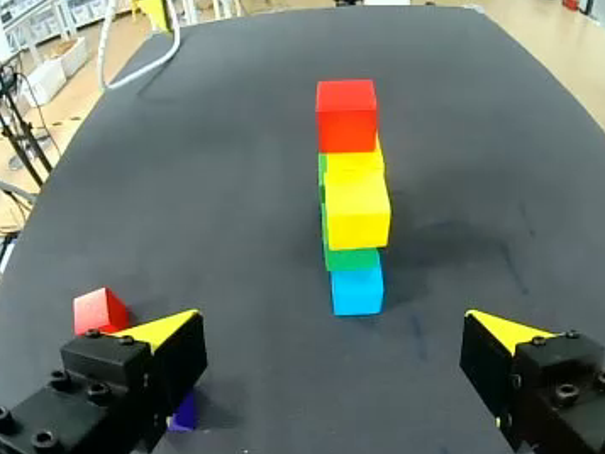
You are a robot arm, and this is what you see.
(1) the red cube at pixel x=344, y=102, width
1. 1.8 centimeters 2. 3.0 centimeters 3. 4.9 centimeters
Solution: 2
(2) For this image, determine the depth of the red cube at pixel x=344, y=102.
1. 17.9 centimeters 2. 27.5 centimeters
Solution: 1
(3) Tell me the distance from the camera to the yellow cube at pixel x=356, y=195.
1. 17.5 centimeters 2. 78.8 centimeters 3. 8.3 centimeters 4. 37.1 centimeters
Solution: 1
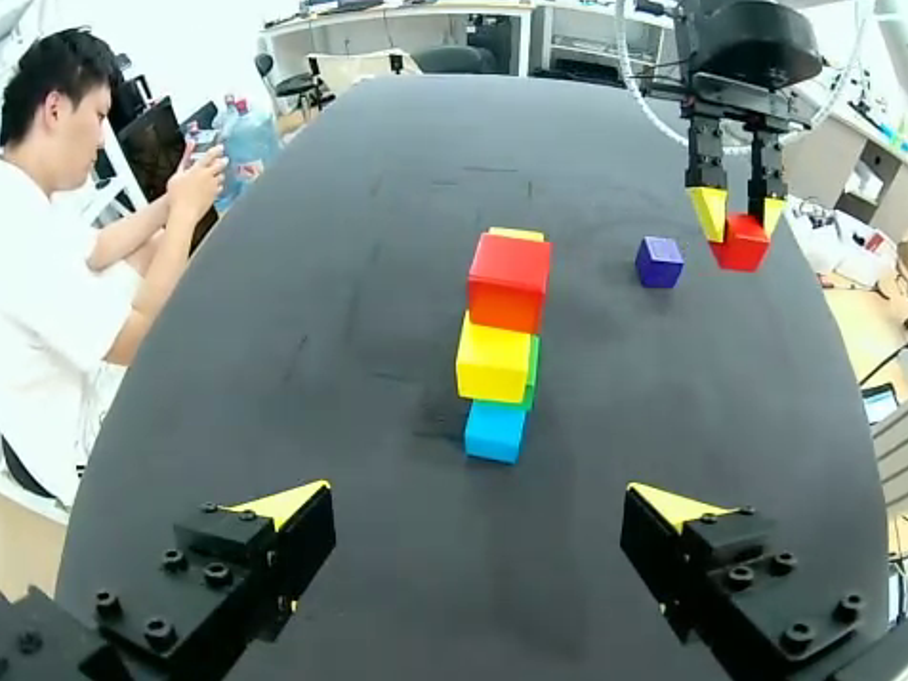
(4) the yellow cube at pixel x=493, y=357, width
Give it in centimetres.
Solution: 3.1 centimeters
(5) For this image, determine the depth of the purple cube at pixel x=659, y=258.
1. 54.8 centimeters 2. 29.0 centimeters
Solution: 2
(6) Tell me the distance from the camera to the yellow cube at pixel x=493, y=357.
1. 35.9 centimeters 2. 17.0 centimeters
Solution: 2
